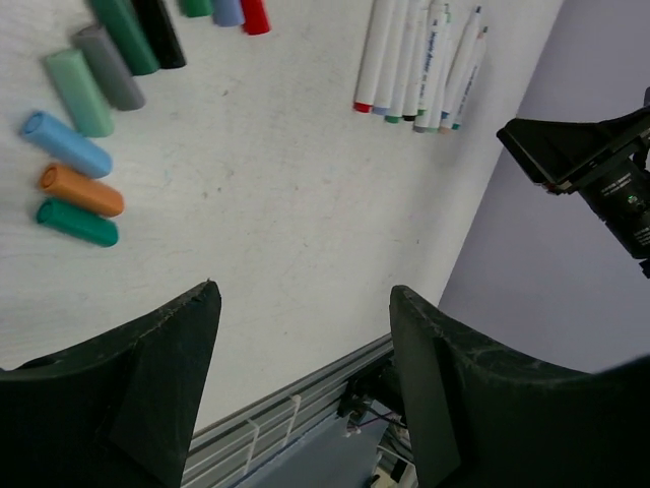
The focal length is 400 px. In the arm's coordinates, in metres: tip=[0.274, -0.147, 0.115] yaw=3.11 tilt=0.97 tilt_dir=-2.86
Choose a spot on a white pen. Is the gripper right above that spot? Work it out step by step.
White pen: pixel (364, 83)
Spot straight below the gripper: (145, 212)
Offset right in the picture ≈ 0.182 m
Offset up in the picture ≈ 0.027 m
Picture right, in the arm's axes = (cos(yaw), sin(yaw)) = (cos(3.11), sin(3.11)) = (-1.000, 0.032)
Picture up, in the arm's axes = (-sin(yaw), cos(yaw)) = (-0.032, -1.000)
Move = offset right × picture right + offset up × picture up = 0.182 × (-1.000, 0.032) + 0.027 × (-0.032, -1.000) = (-0.183, -0.021) m
Target = tip + move = (0.274, -0.147) + (-0.183, -0.021) = (0.091, -0.168) m
Distance to move = √((-0.183)² + (-0.021)²) = 0.184 m
Lined up (within 0.02 m)? 0.184 ≥ 0.02, so no
